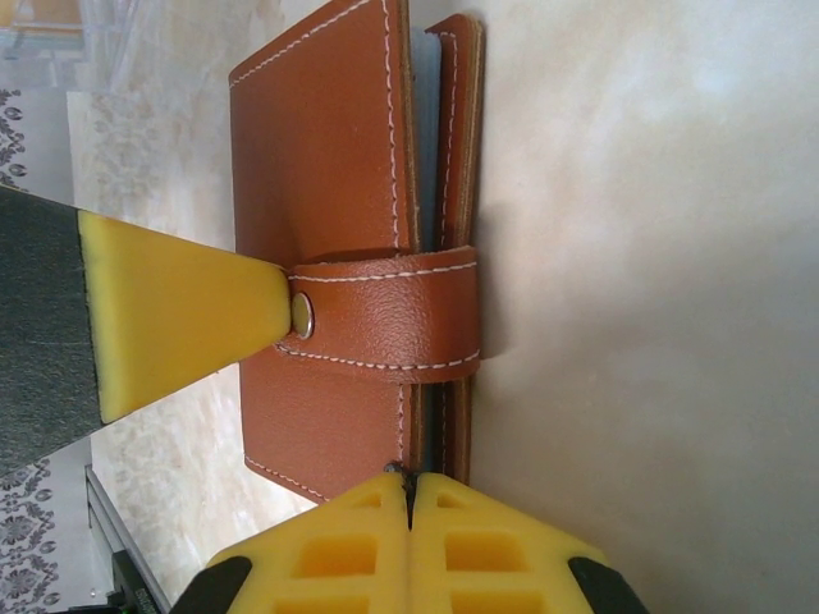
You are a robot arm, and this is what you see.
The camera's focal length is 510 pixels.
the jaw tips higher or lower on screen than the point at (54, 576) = higher
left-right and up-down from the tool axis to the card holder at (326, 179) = left: 1.7 cm, up: 5.3 cm
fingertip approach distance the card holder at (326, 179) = 3.1 cm
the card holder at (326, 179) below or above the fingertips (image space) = above
